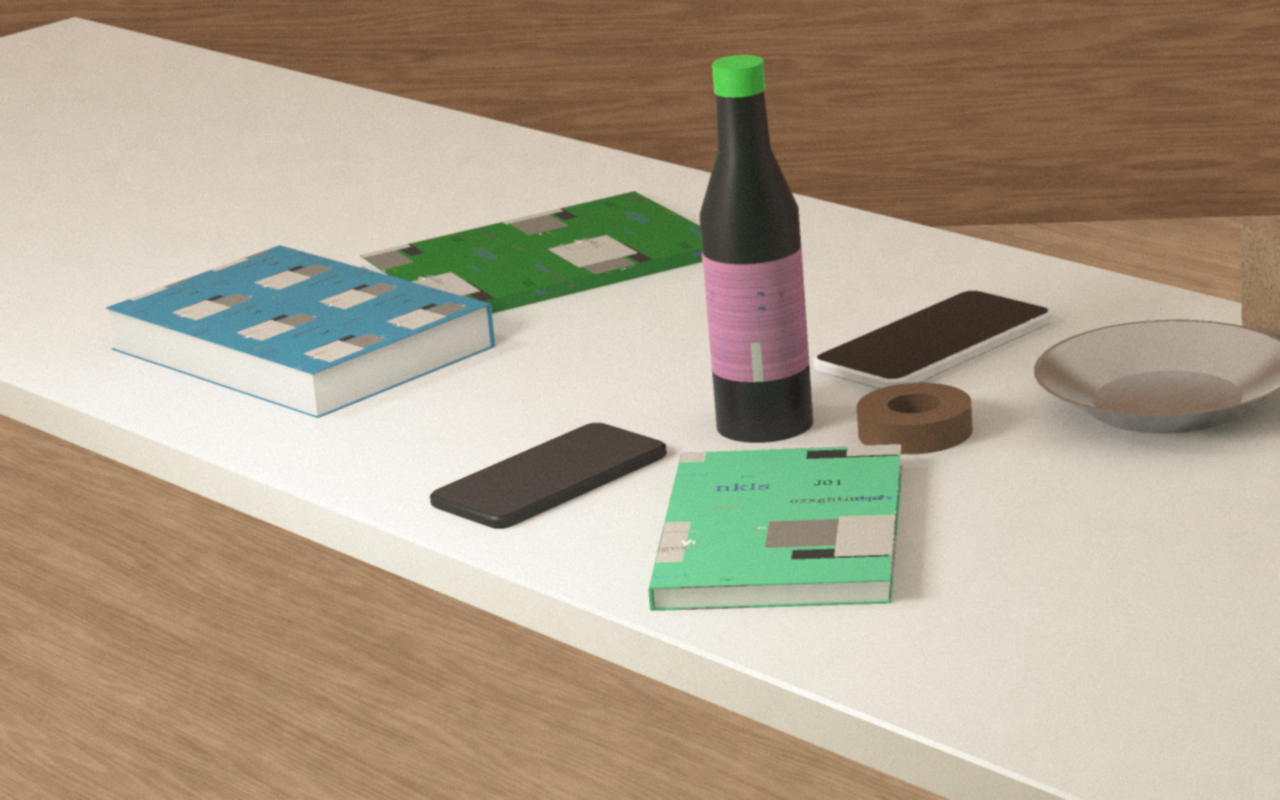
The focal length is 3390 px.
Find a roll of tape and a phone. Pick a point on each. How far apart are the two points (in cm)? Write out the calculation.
Roll of tape: pixel (915, 417), depth ~ 202.2 cm
Phone: pixel (932, 339), depth ~ 217.3 cm
Offset in the image plane ~ 5.4 cm
Depth offset = 217.3 - 202.2 = 15.1 cm
Straight-line distance = sqrt(offset in the image plane**2 + depth offset**2) = sqrt(5.4**2 + 15.1**2) = 16.0 cm
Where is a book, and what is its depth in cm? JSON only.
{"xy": [301, 329], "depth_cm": 222.4}
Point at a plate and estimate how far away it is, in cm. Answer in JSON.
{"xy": [1163, 373], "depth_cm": 209.6}
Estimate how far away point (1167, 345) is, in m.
2.112
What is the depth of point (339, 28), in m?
4.943
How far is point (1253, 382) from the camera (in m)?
2.059
